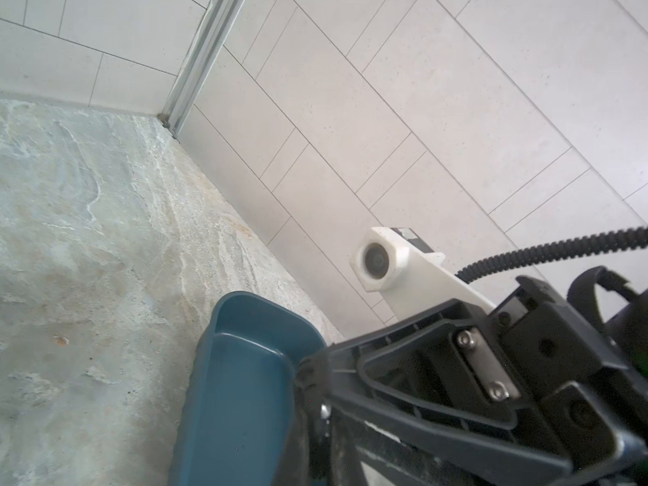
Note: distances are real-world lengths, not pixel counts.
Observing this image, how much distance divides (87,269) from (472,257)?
543 millimetres

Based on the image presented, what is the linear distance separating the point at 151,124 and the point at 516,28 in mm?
598

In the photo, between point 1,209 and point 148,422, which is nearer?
point 148,422

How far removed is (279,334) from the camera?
0.383 meters

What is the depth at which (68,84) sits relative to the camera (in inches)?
17.34

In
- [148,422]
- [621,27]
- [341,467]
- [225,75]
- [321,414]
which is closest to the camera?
[341,467]

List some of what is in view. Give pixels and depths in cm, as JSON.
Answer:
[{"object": "dark teal tray", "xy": [237, 391], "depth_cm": 32.3}]

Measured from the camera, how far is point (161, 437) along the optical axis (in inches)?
9.74

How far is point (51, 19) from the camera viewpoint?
0.377 meters

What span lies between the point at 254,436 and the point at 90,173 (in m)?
0.371

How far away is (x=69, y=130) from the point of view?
0.400 m

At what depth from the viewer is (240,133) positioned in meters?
0.594

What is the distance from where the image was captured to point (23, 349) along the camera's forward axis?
222 mm

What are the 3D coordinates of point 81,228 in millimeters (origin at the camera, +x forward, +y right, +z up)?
(322, -275, 15)

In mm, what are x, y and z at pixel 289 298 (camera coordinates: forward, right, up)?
(500, -61, -90)

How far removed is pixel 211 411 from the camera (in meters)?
0.290

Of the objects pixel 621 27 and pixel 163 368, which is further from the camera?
pixel 621 27

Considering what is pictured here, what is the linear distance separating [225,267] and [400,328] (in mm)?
368
